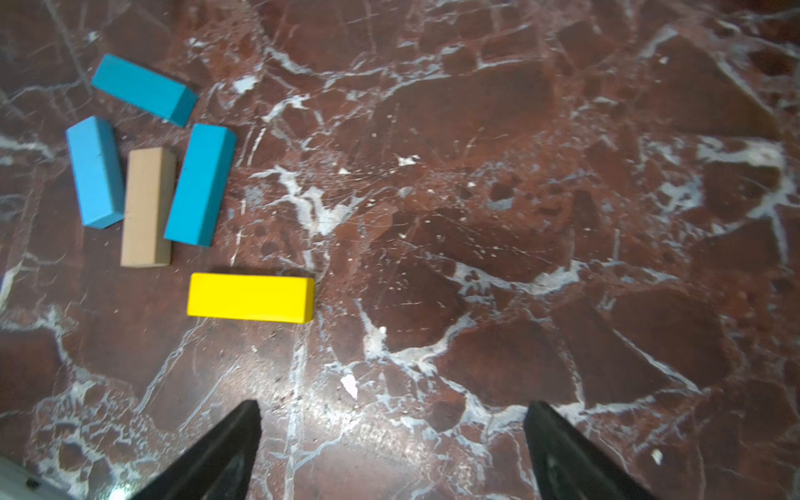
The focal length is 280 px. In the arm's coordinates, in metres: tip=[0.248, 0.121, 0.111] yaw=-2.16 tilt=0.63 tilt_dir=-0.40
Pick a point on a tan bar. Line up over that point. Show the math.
Tan bar: at (151, 163)
Where the gripper would land: (413, 350)
Offset right in the picture ≈ -0.213 m
Offset up in the picture ≈ 0.133 m
Picture right, in the arm's axes = (cos(yaw), sin(yaw)) = (cos(-2.16), sin(-2.16)) = (-0.556, -0.831)
Picture up, in the arm's axes = (-sin(yaw), cos(yaw)) = (0.831, -0.556)
Move = offset right × picture right + offset up × picture up = -0.213 × (-0.556, -0.831) + 0.133 × (0.831, -0.556) = (0.229, 0.103) m
New position = tip + move = (0.248, 0.121) + (0.229, 0.103) = (0.477, 0.224) m
Length of the move = √(0.229² + 0.103²) = 0.251 m
Lined up before the move (within 0.02 m)? 0.251 ≥ 0.02, so no
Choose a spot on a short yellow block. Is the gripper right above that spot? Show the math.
Short yellow block: at (223, 296)
Where the gripper would land: (413, 350)
Offset right in the picture ≈ -0.139 m
Offset up in the picture ≈ 0.035 m
Picture right, in the arm's axes = (cos(yaw), sin(yaw)) = (cos(-2.16), sin(-2.16)) = (-0.556, -0.831)
Picture up, in the arm's axes = (-sin(yaw), cos(yaw)) = (0.831, -0.556)
Move = offset right × picture right + offset up × picture up = -0.139 × (-0.556, -0.831) + 0.035 × (0.831, -0.556) = (0.106, 0.096) m
New position = tip + move = (0.248, 0.121) + (0.106, 0.096) = (0.354, 0.217) m
Length of the move = √(0.106² + 0.096²) = 0.143 m
Lined up (within 0.02 m)? 0.143 ≥ 0.02, so no
